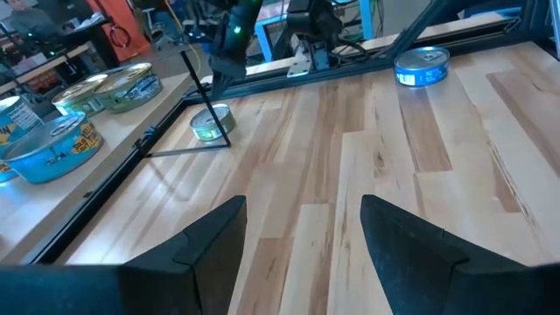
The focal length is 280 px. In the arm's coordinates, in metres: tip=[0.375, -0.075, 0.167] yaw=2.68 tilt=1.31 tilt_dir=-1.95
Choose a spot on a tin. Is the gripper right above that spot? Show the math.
Tin: pixel (131, 87)
Where the gripper would land: below the image
Error right in the image ≈ -0.212 m
Error up in the image ≈ 0.272 m
Image right, in the arm's axes = (cos(yaw), sin(yaw)) = (cos(2.68), sin(2.68)) = (-0.895, 0.445)
Image up, in the arm's axes = (-sin(yaw), cos(yaw)) = (-0.445, -0.895)
Move = error right * image right + error up * image up = -0.212 * (-0.895, 0.445) + 0.272 * (-0.445, -0.895) = (0.069, -0.338) m
New position = tip + move = (0.375, -0.075) + (0.069, -0.338) = (0.444, -0.413) m
Length of the move = sqrt(0.069^2 + (-0.338)^2) = 0.345 m
Lined up (within 0.02 m)? 0.345 >= 0.02, so no
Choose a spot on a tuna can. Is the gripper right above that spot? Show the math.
Tuna can: pixel (57, 147)
Where the gripper would land: below the image
Error right in the image ≈ -0.238 m
Error up in the image ≈ 0.149 m
Image right, in the arm's axes = (cos(yaw), sin(yaw)) = (cos(2.68), sin(2.68)) = (-0.895, 0.445)
Image up, in the arm's axes = (-sin(yaw), cos(yaw)) = (-0.445, -0.895)
Move = error right * image right + error up * image up = -0.238 * (-0.895, 0.445) + 0.149 * (-0.445, -0.895) = (0.147, -0.239) m
New position = tip + move = (0.375, -0.075) + (0.147, -0.239) = (0.522, -0.314) m
Length of the move = sqrt(0.147^2 + (-0.239)^2) = 0.281 m
Lined up (within 0.02 m)? 0.281 >= 0.02, so no
